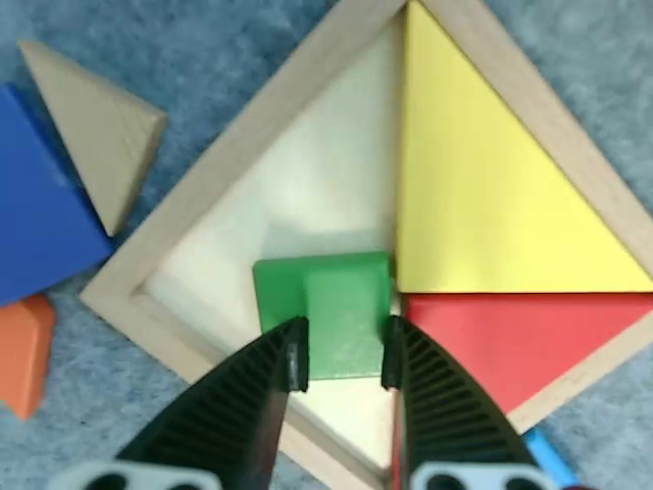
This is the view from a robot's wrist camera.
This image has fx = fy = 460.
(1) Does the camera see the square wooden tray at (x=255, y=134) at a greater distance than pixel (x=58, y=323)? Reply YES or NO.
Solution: NO.
